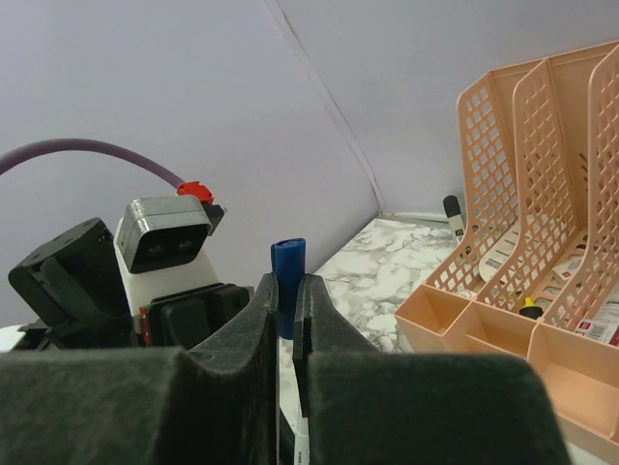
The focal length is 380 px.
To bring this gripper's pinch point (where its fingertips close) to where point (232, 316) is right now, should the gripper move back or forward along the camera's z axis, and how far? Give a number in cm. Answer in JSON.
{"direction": "forward", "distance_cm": 8.0}

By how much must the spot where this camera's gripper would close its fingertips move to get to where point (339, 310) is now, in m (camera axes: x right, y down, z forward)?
(0.060, 0.124, 0.562)

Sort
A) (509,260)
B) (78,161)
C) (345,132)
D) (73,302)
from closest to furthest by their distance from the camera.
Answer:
1. (73,302)
2. (509,260)
3. (78,161)
4. (345,132)

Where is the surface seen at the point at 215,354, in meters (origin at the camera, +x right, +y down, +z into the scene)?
(-0.019, 0.024, 0.076)

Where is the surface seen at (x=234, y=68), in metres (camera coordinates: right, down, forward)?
(-0.151, -0.326, 0.745)

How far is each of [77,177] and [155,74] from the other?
0.226 meters

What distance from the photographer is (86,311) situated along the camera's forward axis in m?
0.256

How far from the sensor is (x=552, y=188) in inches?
20.42

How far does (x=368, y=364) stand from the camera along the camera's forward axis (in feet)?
0.112

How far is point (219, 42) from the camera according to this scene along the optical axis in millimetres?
724

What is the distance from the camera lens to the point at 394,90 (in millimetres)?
701

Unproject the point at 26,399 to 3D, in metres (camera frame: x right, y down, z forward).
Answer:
(-0.024, 0.014, 0.032)

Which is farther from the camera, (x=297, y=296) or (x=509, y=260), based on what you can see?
(x=509, y=260)

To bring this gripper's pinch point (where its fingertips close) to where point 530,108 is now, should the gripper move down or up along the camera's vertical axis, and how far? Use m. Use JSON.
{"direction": "up", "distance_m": 0.173}

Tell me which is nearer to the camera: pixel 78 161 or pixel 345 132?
pixel 78 161

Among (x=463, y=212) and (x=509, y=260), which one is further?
(x=463, y=212)

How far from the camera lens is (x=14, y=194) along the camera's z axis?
0.589 meters

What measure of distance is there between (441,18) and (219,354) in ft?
2.002

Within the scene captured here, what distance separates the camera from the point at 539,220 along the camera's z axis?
0.508m

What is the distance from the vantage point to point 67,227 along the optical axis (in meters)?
0.636

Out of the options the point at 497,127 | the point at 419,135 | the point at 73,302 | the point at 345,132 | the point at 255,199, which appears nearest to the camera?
the point at 73,302

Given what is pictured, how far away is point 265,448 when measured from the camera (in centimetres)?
6.7

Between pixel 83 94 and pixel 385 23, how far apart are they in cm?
51.0

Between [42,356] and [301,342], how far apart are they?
5.7cm

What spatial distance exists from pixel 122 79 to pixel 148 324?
1.935 feet

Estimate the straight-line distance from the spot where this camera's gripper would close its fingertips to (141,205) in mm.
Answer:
103

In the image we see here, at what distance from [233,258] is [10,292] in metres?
0.376
